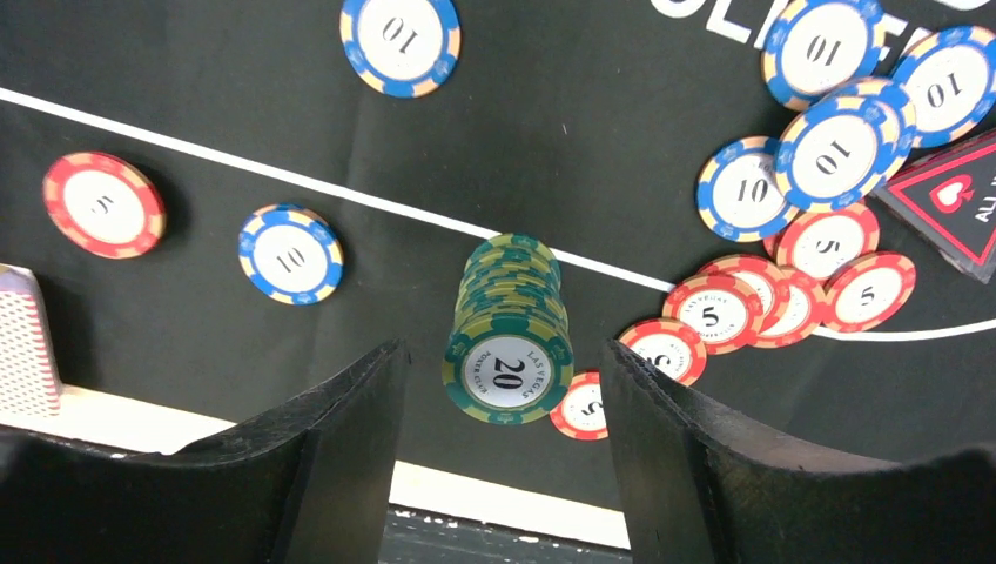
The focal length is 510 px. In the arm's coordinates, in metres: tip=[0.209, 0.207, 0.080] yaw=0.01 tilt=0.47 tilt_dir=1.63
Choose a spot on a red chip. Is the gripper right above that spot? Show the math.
Red chip: pixel (714, 302)
Where the gripper would land: (501, 370)
Offset right in the image ≈ 0.085 m
Offset up in the image ≈ -0.001 m
Image right, in the arm's axes = (cos(yaw), sin(yaw)) = (cos(0.01), sin(0.01)) = (1.000, 0.010)
Image up, in the arm's axes = (-sin(yaw), cos(yaw)) = (-0.010, 1.000)
Move = offset right × image right + offset up × image up = 0.085 × (1.000, 0.010) + (-0.001) × (-0.010, 1.000) = (0.085, 0.000) m
Target = tip + move = (0.209, 0.207) + (0.085, 0.000) = (0.294, 0.207) m
Length of the move = √(0.085² + 0.000²) = 0.085 m
Lined up (within 0.02 m)? 0.085 ≥ 0.02, so no
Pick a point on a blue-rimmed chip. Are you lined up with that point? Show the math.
Blue-rimmed chip: pixel (399, 34)
Where the gripper would land: (501, 370)
Offset right in the image ≈ -0.035 m
Offset up in the image ≈ 0.097 m
Image right, in the arm's axes = (cos(yaw), sin(yaw)) = (cos(0.01), sin(0.01)) = (1.000, 0.010)
Image up, in the arm's axes = (-sin(yaw), cos(yaw)) = (-0.010, 1.000)
Move = offset right × image right + offset up × image up = -0.035 × (1.000, 0.010) + 0.097 × (-0.010, 1.000) = (-0.036, 0.097) m
Target = tip + move = (0.209, 0.207) + (-0.036, 0.097) = (0.173, 0.304) m
Length of the move = √((-0.036)² + 0.097²) = 0.103 m
Lined up (within 0.02 m)? 0.103 ≥ 0.02, so no
